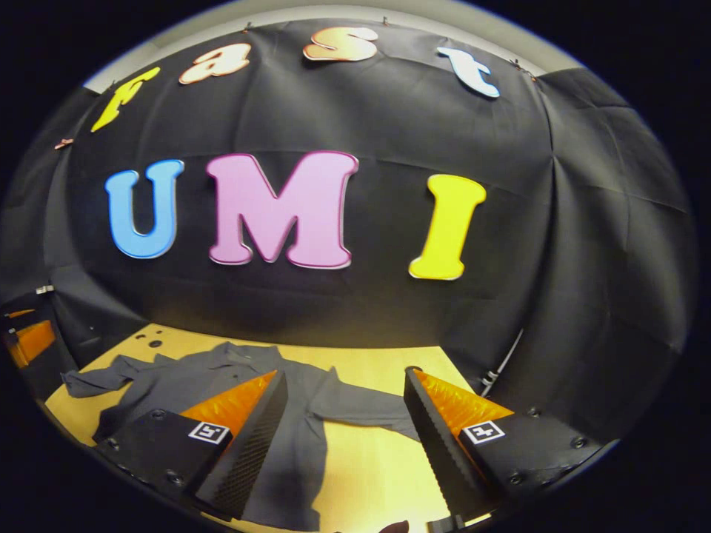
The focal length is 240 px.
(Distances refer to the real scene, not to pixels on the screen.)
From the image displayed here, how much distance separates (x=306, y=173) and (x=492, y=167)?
49.2 centimetres

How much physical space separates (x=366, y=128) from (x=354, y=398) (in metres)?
0.730

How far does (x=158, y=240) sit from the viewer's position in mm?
489

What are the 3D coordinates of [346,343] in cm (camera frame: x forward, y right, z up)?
(71.8, -2.6, -27.6)

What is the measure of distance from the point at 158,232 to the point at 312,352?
623mm

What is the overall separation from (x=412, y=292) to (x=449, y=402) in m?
0.567

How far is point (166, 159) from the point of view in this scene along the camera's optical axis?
0.422m

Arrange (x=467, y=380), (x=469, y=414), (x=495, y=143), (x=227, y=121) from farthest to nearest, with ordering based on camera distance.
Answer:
(x=467, y=380) → (x=495, y=143) → (x=227, y=121) → (x=469, y=414)

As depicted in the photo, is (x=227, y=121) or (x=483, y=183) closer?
(x=227, y=121)

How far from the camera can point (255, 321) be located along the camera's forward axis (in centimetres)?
65.2

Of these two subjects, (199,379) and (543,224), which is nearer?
(199,379)

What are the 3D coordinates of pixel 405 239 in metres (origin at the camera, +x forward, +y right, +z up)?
(0.583, 0.125, 0.077)

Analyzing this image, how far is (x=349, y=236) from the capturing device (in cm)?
56.5

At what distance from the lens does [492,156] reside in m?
0.513

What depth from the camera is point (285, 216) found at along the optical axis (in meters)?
0.525

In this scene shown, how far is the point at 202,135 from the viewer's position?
0.422 meters

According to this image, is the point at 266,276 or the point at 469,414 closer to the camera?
the point at 469,414

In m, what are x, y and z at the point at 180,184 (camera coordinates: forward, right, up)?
(0.460, -0.451, 0.247)

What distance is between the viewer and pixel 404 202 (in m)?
0.544

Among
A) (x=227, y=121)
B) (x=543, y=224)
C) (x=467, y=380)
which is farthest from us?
(x=467, y=380)

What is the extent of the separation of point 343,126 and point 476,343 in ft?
2.839

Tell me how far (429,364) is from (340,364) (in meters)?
0.273

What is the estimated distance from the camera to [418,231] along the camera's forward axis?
0.576m
